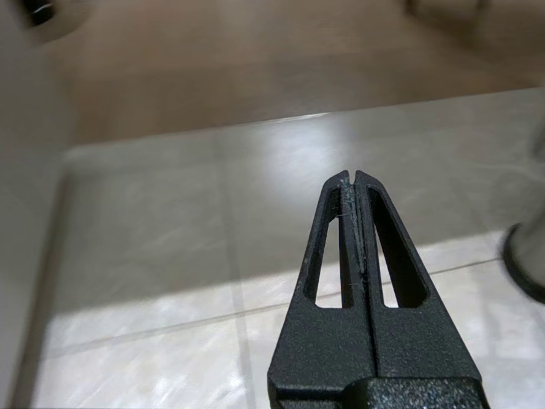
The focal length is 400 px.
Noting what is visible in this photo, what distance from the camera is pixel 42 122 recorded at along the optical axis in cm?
92.9

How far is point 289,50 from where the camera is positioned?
5.161ft

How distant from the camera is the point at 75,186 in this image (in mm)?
1114

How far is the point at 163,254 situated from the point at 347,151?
0.57 m

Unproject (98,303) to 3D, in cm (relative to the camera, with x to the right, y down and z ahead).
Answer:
(-35.9, 20.5, 88.0)

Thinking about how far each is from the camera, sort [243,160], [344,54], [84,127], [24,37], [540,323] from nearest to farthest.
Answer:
[540,323] → [24,37] → [243,160] → [84,127] → [344,54]

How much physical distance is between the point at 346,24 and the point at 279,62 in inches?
17.25

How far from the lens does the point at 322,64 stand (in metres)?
1.50

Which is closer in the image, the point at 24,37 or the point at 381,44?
the point at 24,37

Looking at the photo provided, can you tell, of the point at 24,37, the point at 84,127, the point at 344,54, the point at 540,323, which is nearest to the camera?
the point at 540,323

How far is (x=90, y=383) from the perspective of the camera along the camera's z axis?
2.544ft

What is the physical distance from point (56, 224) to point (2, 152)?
0.31m

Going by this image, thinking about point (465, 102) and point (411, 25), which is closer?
point (465, 102)

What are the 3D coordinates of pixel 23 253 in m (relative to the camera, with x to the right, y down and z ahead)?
(-0.445, 0.088, 0.777)

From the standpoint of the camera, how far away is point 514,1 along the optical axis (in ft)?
6.07

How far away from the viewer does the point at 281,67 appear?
148.8 cm

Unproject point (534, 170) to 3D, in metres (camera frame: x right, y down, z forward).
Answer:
(0.727, -0.096, 1.040)

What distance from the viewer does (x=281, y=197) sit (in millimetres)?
1051

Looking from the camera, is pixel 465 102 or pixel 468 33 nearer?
pixel 465 102

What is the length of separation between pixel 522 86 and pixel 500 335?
101.5 cm

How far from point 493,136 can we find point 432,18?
0.86m

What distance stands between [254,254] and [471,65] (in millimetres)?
1156

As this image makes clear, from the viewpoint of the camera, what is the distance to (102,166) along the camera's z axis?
45.59 inches
